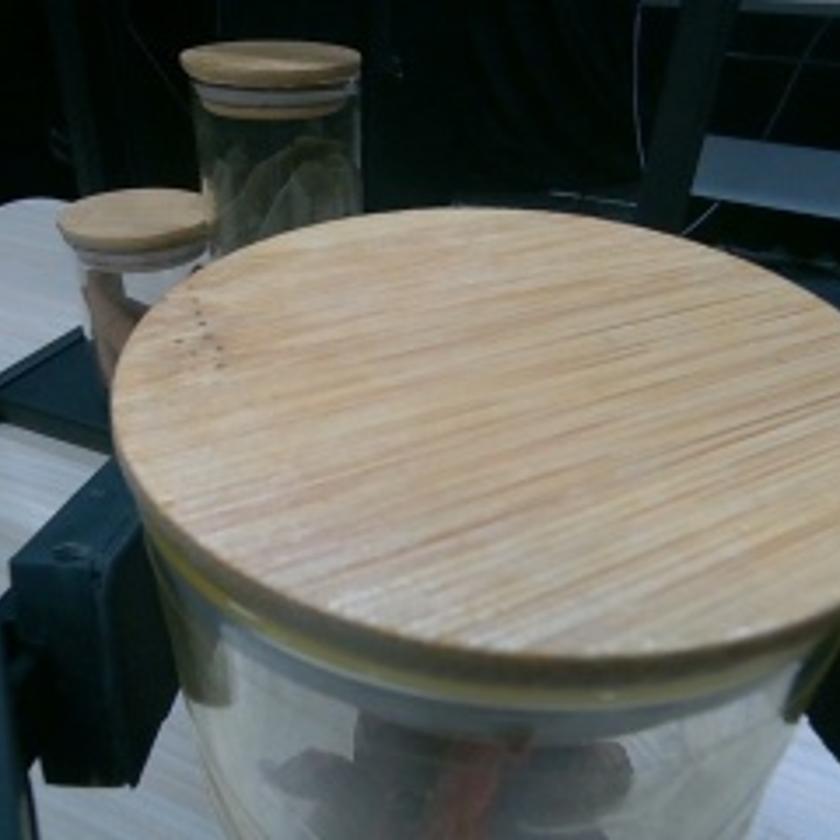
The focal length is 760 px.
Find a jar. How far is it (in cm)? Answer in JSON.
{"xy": [278, 131], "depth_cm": 27.2}
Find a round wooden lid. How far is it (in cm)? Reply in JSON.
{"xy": [526, 456], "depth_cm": 6.0}
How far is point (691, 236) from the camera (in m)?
2.099
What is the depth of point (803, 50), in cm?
169.8
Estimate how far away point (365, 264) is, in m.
0.086
